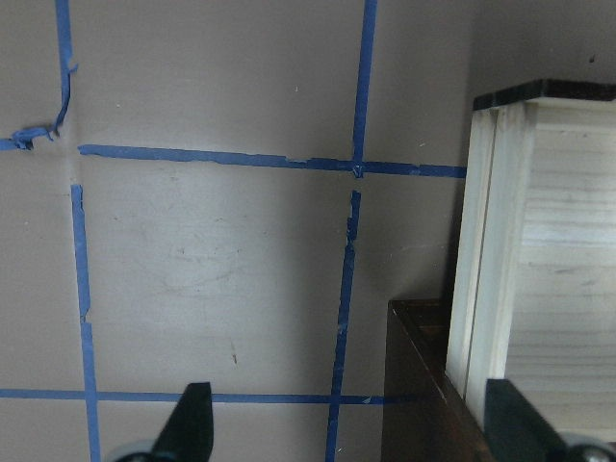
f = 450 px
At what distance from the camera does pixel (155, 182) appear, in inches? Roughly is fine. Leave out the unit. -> 15
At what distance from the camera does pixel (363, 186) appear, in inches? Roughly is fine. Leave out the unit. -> 16
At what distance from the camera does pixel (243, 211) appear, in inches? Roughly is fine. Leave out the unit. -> 16
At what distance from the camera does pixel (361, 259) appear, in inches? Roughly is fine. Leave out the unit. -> 16
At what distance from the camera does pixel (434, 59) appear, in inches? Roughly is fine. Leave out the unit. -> 15
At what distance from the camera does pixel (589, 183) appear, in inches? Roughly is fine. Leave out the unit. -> 12
